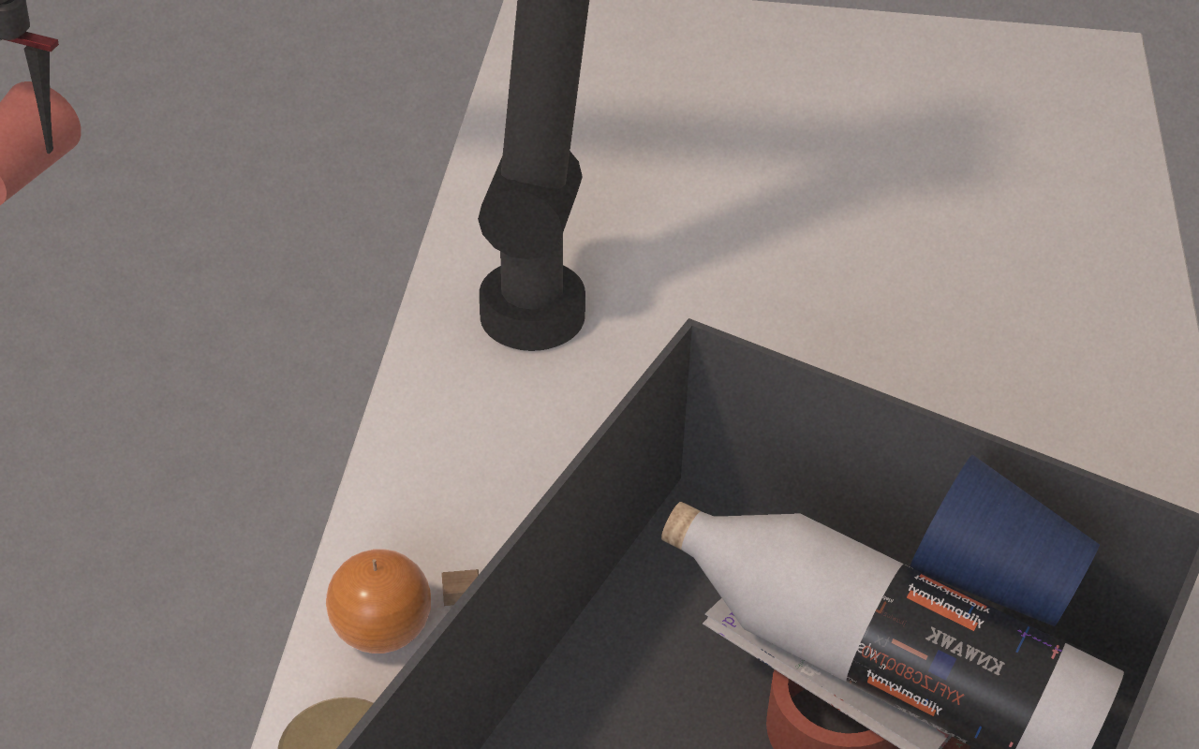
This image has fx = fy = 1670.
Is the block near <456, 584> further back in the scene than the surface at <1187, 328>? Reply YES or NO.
NO

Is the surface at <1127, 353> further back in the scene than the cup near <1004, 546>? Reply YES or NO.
YES

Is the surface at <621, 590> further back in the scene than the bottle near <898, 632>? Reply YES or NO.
YES

